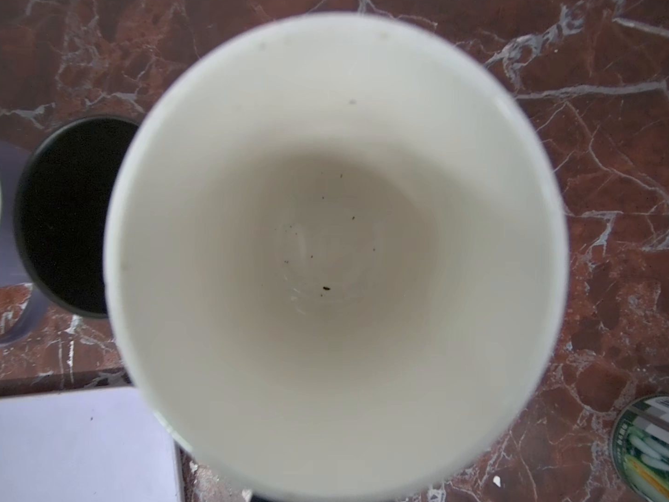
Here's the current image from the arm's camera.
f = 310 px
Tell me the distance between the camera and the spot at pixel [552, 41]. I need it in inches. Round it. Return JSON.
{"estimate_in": 10}
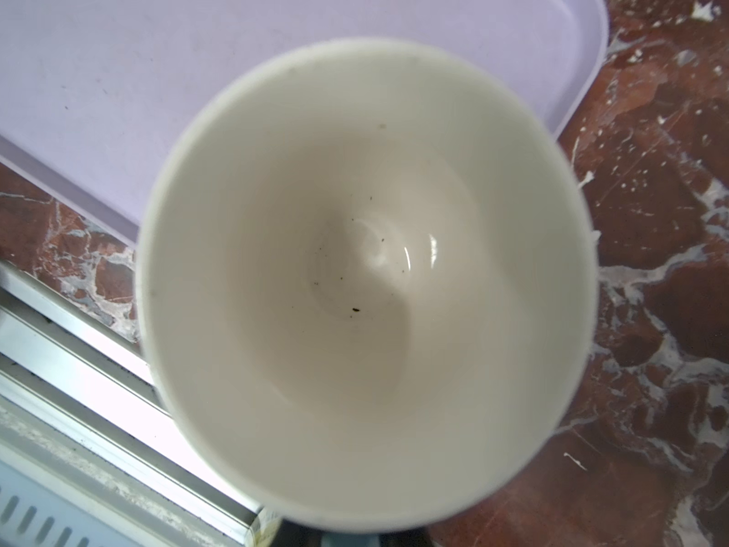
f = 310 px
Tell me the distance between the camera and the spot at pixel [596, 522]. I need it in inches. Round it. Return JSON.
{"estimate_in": 8}
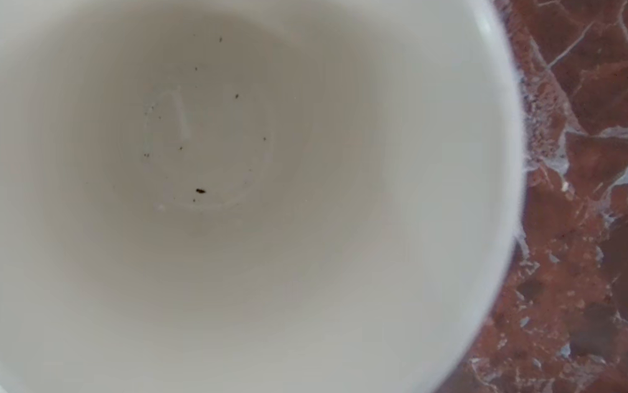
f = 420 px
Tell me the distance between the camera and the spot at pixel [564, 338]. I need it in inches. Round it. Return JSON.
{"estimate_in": 10}
